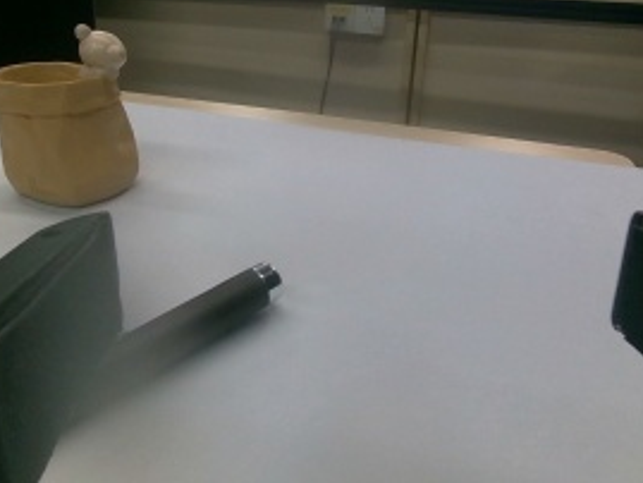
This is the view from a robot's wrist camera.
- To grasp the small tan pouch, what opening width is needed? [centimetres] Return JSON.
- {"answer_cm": 7.4}
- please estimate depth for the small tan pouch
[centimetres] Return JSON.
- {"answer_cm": 31.1}
